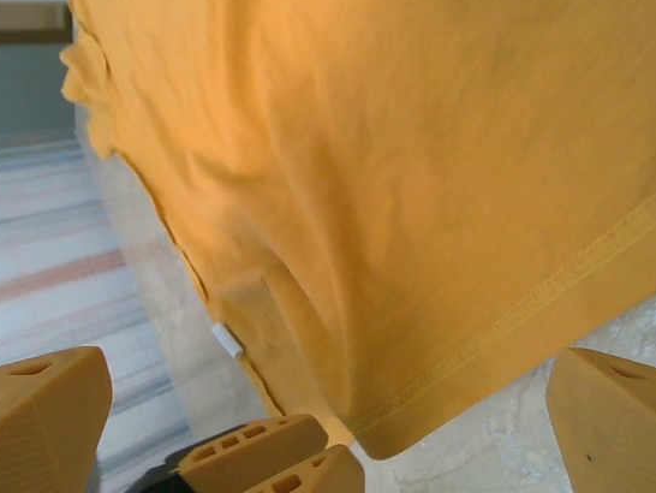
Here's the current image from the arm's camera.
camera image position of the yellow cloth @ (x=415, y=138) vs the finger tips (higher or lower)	higher
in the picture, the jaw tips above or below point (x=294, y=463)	above
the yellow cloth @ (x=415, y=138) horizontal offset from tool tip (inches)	right by 1.4
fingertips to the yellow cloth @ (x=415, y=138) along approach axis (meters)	0.119
